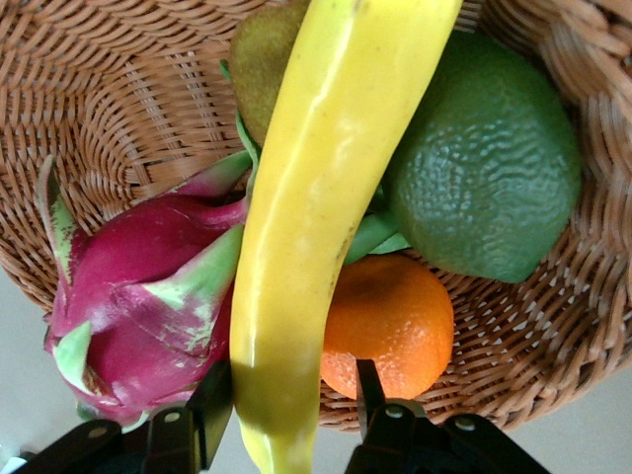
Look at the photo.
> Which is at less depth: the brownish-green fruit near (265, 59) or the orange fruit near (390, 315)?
The brownish-green fruit
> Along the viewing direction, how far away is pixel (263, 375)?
Approximately 13.3cm
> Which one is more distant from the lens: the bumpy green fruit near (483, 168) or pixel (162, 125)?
Pixel (162, 125)
